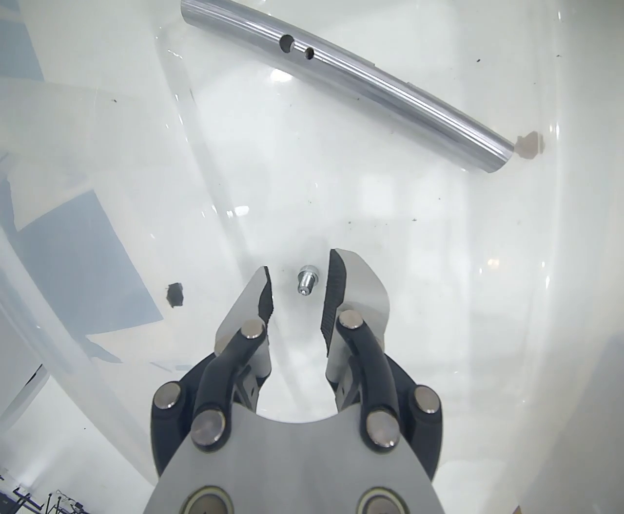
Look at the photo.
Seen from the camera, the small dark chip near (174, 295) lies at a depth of 17.4 centimetres.
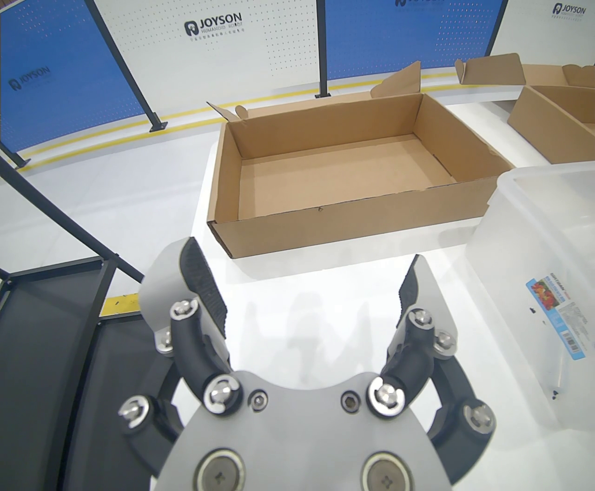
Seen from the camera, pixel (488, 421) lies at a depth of 5.9 centimetres.
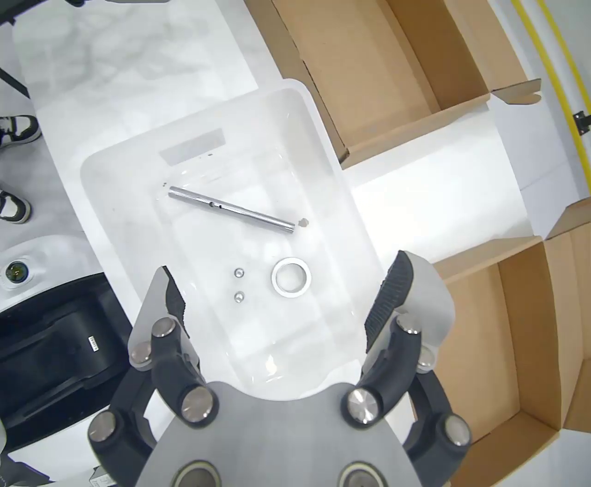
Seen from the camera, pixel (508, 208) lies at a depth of 34.7 centimetres.
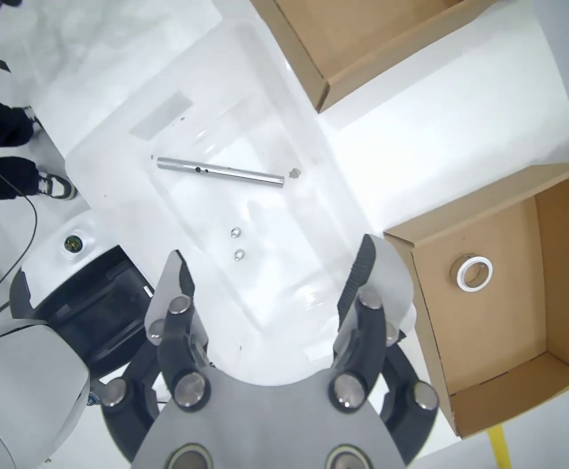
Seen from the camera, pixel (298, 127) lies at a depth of 25.1 centimetres.
